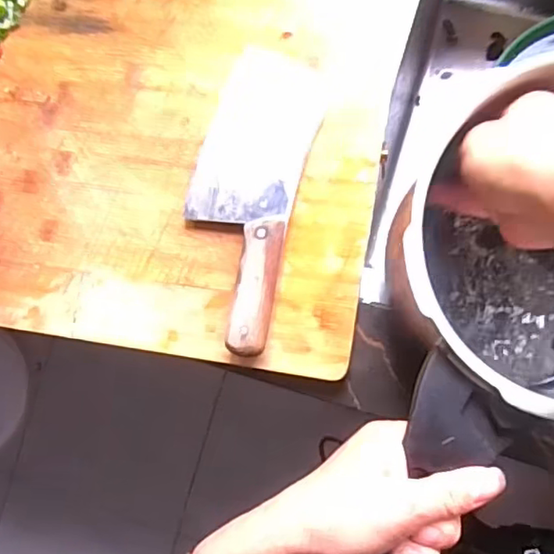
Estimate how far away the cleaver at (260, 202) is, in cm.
44.7
